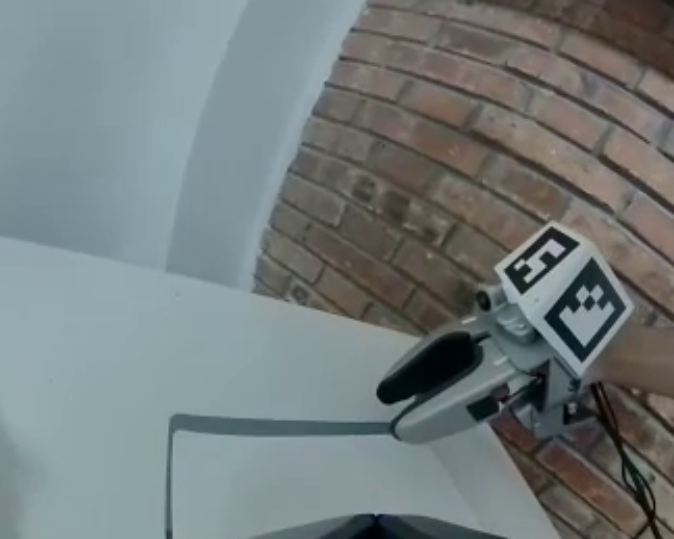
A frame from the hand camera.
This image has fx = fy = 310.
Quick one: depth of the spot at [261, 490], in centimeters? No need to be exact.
About 16 cm from the camera.

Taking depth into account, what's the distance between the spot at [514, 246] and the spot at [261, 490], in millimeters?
It comes to 429 mm.

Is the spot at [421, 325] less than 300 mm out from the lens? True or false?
False

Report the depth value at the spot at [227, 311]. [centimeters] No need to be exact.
Its depth is about 34 cm.

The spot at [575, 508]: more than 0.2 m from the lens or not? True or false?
True

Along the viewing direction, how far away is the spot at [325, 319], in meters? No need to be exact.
The depth is 0.40 m.

